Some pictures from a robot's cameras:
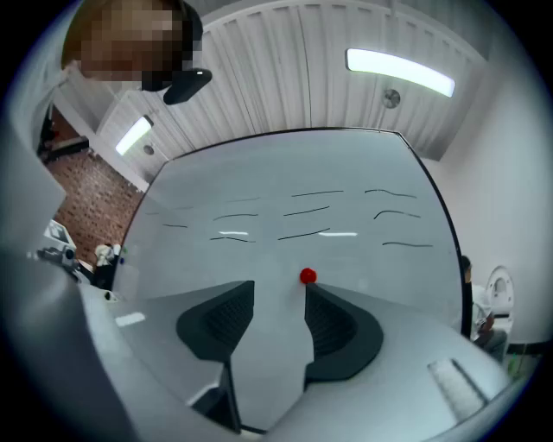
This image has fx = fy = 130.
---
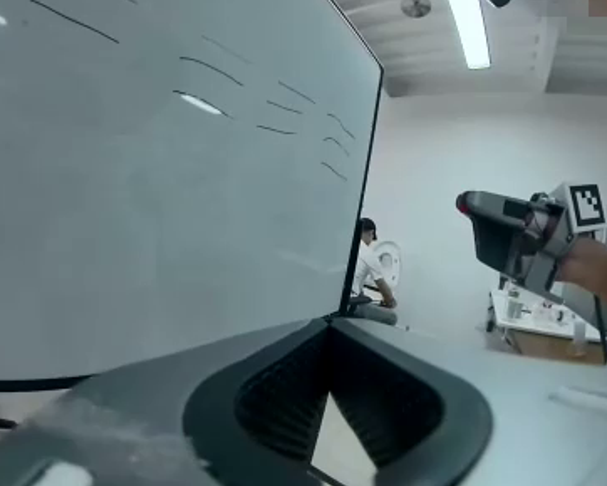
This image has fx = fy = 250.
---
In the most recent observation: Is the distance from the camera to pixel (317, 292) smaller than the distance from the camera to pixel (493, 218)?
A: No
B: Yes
A
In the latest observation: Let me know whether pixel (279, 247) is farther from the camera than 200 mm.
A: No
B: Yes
B
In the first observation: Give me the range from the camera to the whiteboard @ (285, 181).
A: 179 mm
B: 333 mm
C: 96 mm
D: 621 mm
B
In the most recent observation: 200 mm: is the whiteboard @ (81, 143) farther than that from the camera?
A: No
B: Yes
B
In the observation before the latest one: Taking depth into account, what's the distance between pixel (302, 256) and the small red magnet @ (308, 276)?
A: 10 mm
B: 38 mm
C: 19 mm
B
